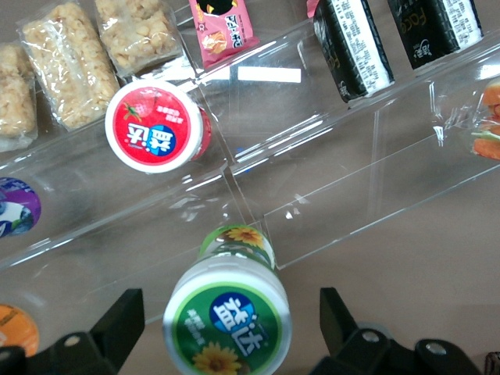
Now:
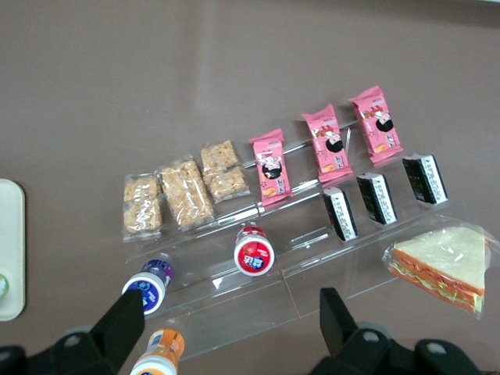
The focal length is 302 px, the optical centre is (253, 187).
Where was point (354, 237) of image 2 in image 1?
[386, 83]
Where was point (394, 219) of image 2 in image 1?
[476, 37]
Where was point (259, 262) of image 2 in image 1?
[167, 137]
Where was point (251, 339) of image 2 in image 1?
hidden
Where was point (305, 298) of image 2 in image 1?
[302, 248]
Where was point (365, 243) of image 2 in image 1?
[399, 147]
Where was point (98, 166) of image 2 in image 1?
out of view
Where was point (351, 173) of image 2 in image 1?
out of view
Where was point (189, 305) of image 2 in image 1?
[113, 269]
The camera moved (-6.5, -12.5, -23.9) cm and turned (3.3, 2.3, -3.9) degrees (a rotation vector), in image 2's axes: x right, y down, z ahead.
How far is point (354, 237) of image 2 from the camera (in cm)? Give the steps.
Same point in image 1: (386, 83)
Lens distortion: small
With the camera's turn undone = (386, 83) rotated by (-3.3, -2.3, 3.9) degrees = (376, 112)
Disparity in y = 112 - 237 = -125 px
Pixels from centre = 112 - 187 = -75 px
Depth = (focal length × move down - pixels from centre × move ahead) / disparity = (302 × (-12.5) - (-75) × (-23.9)) / (-125) = (-3775 - 1792.5) / (-125) = -5567.5 / (-125) = 44.5 cm
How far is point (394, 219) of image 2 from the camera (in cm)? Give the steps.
Same point in image 1: (476, 37)
Lens distortion: small
With the camera's turn undone = (476, 37) rotated by (-3.3, -2.3, 3.9) degrees = (461, 76)
Disparity in y = 76 - 219 = -143 px
Pixels from centre = 76 - 187 = -111 px
Depth = (focal length × move down - pixels from centre × move ahead) / disparity = (302 × (-12.5) - (-111) × (-23.9)) / (-143) = (-3775 - 2652.9) / (-143) = -6427.9 / (-143) = 45.0 cm
